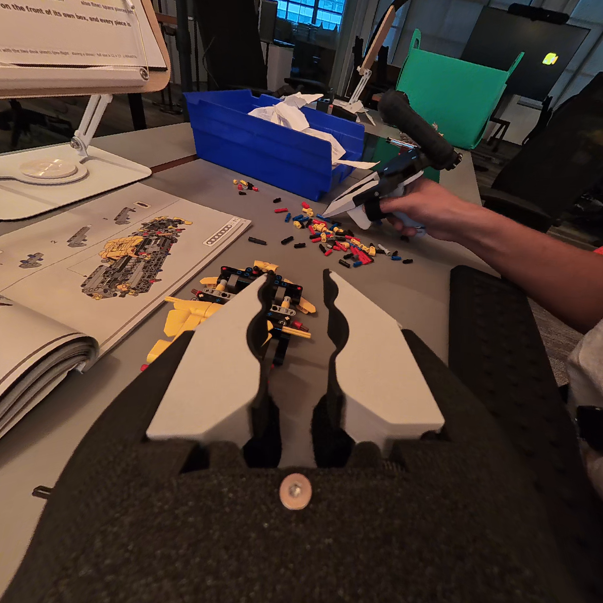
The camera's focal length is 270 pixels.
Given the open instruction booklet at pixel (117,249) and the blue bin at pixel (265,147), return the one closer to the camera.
open instruction booklet
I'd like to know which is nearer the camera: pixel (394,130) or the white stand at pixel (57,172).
white stand at pixel (57,172)
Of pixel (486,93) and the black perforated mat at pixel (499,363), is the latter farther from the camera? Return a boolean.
false
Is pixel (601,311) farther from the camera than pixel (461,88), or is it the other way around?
pixel (461,88)
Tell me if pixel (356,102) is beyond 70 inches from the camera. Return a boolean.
false
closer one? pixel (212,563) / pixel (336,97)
pixel (212,563)
